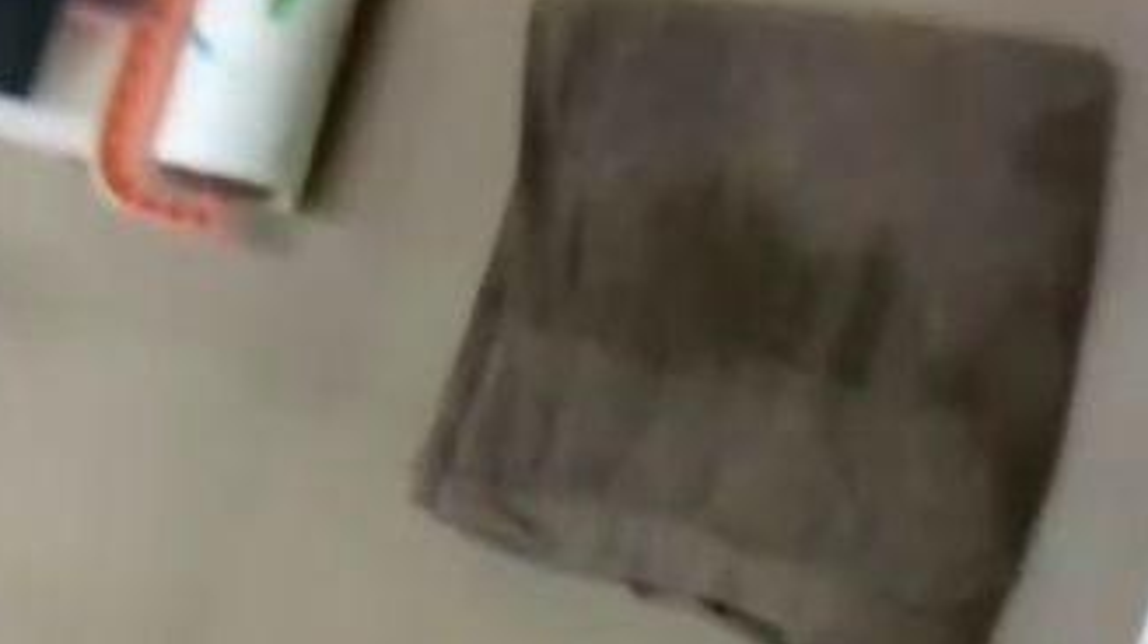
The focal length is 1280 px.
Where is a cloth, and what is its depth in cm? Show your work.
Position in the image: (757, 386)
Edges: (700, 605), (850, 18)
Span in the image = √((850 − 700)² + (605 − 18)²) = 606 px
Physical span ≈ 15.4 cm
Distance = focal length × physical span / span in the image = 1280 × 15.4 / 606 = 32.5 cm
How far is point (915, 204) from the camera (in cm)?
29.5
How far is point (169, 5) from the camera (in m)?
0.35
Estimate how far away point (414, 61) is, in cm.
38.6
